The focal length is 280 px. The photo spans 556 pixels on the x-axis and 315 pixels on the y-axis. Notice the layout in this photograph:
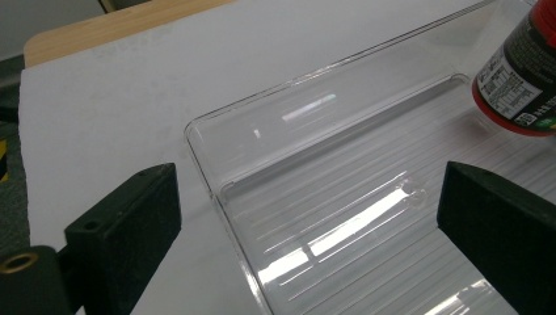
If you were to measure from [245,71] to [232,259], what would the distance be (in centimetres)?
17.9

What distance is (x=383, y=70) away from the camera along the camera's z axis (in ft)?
0.912

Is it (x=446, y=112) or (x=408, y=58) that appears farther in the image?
(x=408, y=58)

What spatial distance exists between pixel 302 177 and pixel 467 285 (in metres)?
0.125

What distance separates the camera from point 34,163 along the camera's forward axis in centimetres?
22.9

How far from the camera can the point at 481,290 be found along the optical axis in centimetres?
17.3

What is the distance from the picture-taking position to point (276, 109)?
0.834ft

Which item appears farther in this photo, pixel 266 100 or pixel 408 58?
pixel 408 58

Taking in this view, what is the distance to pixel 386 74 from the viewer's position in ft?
0.902

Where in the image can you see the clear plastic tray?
(341,222)

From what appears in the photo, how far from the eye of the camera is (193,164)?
0.740ft

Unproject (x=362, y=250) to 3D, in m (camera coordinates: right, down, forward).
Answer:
(0.057, 0.062, 0.188)

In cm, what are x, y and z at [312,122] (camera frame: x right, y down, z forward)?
(3.1, -3.0, 24.5)

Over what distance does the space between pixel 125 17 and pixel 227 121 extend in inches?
9.48

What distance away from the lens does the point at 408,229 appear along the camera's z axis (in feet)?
0.636

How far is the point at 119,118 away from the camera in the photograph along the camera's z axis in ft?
0.828

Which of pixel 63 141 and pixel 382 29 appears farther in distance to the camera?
pixel 382 29

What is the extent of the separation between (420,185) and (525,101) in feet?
0.267
